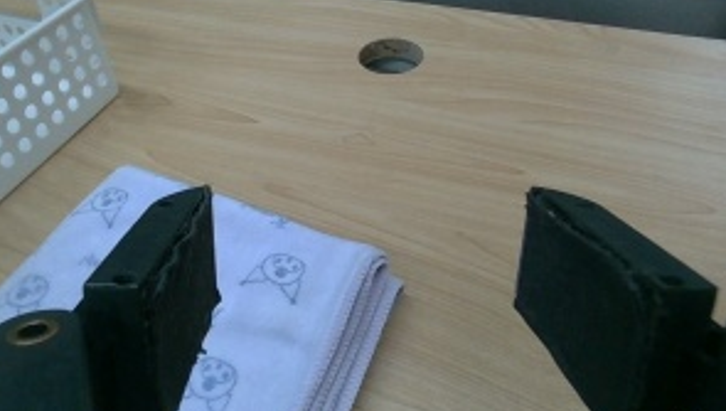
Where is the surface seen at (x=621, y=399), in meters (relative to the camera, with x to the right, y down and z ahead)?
(0.035, 0.026, 0.075)

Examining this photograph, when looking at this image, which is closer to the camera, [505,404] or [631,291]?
[631,291]

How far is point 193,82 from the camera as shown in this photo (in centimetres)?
39.2

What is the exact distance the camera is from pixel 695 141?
0.330m

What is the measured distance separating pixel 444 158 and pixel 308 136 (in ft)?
0.287

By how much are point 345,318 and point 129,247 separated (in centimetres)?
15.7

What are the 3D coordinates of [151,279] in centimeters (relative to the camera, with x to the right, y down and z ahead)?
(-2.8, 1.0, 7.0)

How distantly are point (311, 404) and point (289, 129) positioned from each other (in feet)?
0.638

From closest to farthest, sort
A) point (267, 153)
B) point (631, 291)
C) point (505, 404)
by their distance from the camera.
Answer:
point (631, 291), point (505, 404), point (267, 153)

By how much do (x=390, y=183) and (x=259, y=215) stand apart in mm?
86

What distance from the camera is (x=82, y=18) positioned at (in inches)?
12.93

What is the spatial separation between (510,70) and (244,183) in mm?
206

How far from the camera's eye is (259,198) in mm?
310

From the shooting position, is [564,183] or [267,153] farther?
[267,153]

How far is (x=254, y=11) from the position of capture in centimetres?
46.2

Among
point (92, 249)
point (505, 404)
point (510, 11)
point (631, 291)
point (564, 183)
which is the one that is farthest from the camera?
point (510, 11)

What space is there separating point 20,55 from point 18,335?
300mm

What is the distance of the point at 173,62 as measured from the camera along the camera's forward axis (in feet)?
1.354

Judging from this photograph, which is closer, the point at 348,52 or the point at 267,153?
the point at 267,153

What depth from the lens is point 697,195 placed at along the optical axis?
0.988 ft

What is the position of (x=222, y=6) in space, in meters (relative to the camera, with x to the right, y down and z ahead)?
(-0.128, -0.182, 0.472)

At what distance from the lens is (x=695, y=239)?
0.281m

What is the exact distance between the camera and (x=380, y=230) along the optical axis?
0.292 metres
